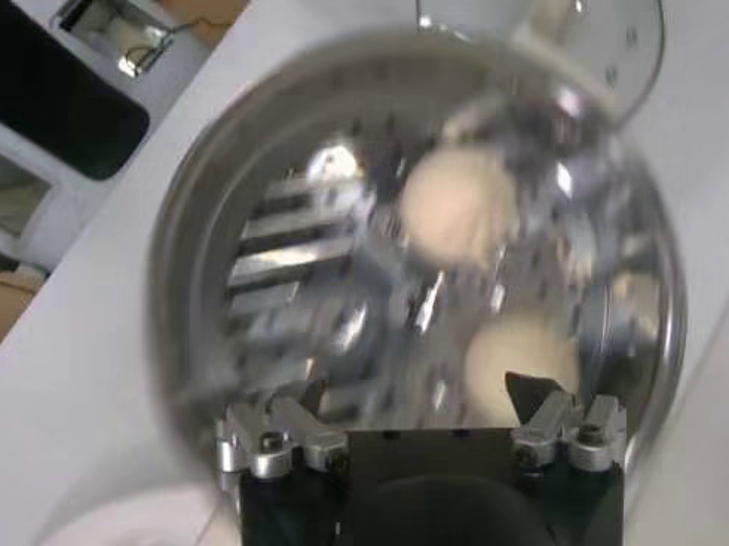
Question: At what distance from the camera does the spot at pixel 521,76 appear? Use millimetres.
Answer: 283 mm

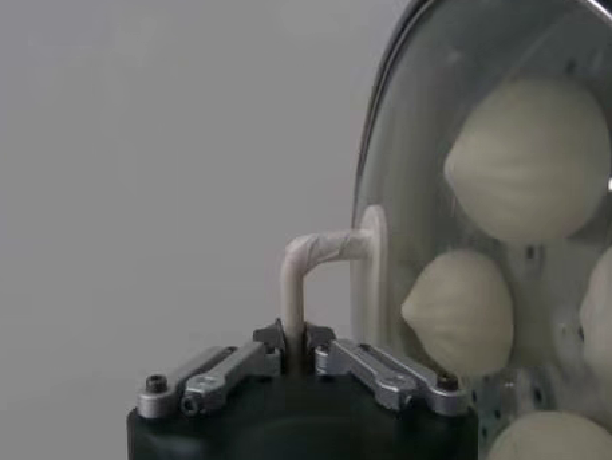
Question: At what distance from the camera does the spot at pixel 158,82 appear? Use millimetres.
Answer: 452 mm

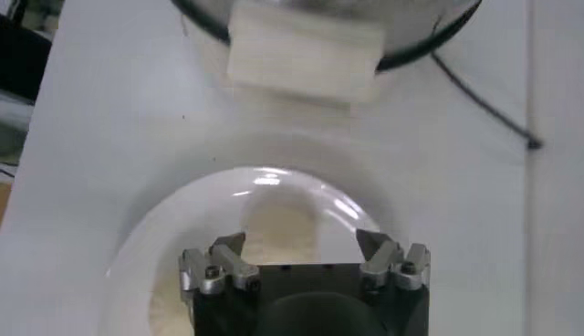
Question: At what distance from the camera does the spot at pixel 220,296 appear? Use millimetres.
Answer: 140 mm

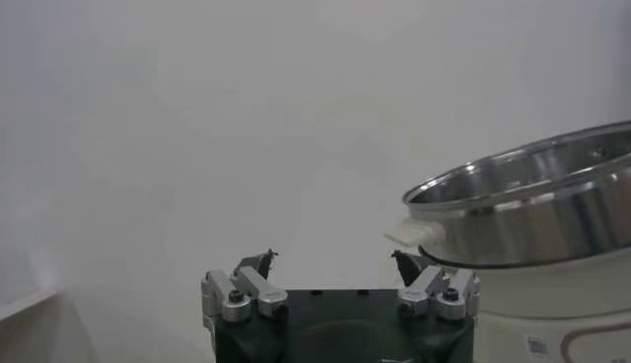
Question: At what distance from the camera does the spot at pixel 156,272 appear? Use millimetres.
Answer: 657 mm

